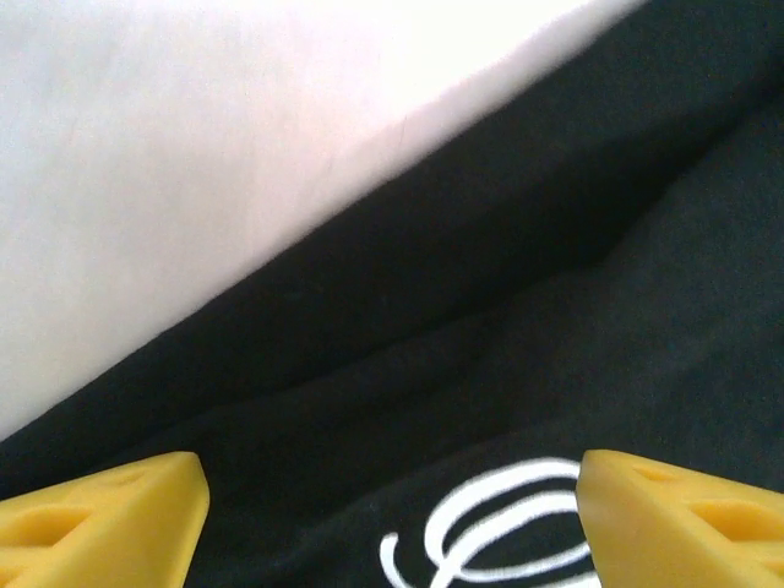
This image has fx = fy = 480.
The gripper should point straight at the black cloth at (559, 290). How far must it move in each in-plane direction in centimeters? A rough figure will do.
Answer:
4 right and 2 up
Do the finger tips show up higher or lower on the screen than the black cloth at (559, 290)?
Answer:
lower
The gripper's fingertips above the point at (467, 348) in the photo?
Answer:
no
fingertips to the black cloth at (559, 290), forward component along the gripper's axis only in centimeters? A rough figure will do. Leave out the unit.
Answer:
4
